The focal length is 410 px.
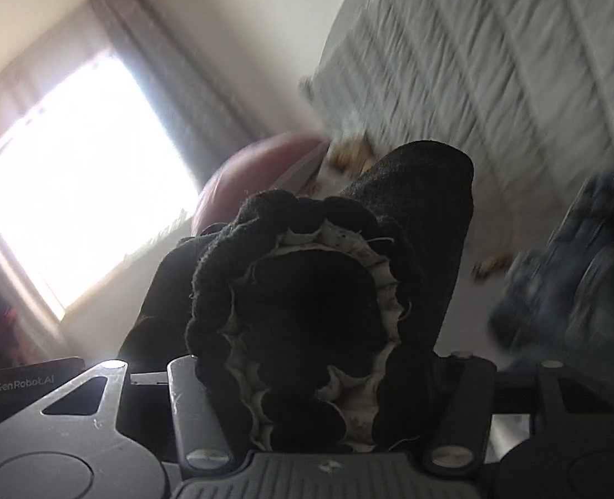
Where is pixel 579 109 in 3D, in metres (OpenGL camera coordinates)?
(0.346, 0.178, -0.420)

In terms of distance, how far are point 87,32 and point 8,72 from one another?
68.0 cm

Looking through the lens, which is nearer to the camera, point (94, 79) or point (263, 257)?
point (263, 257)

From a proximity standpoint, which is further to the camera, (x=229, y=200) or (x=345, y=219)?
(x=229, y=200)

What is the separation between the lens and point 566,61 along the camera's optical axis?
40.8 cm

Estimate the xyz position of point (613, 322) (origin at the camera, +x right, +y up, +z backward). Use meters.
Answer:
(0.139, -0.035, -0.148)

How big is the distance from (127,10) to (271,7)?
1.423 meters

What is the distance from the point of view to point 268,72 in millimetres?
2182

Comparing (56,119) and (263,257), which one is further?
(56,119)

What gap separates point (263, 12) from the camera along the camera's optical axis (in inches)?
62.04

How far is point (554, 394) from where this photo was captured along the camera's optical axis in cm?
7.1

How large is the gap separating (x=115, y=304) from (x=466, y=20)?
265.7 cm

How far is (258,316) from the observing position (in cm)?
8.4

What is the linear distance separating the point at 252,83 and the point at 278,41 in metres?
0.883

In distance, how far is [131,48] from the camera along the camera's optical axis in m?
2.265

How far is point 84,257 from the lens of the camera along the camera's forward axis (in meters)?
2.605

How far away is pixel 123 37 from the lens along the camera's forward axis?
2241 millimetres

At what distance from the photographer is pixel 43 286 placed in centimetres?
248.7

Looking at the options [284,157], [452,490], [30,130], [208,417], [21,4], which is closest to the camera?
[452,490]

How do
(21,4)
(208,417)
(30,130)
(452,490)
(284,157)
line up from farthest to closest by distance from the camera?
(30,130), (21,4), (284,157), (208,417), (452,490)

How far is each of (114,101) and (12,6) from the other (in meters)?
1.049

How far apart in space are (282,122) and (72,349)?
2.100 meters

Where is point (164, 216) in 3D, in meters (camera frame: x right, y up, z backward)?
(-0.982, 0.223, -2.718)
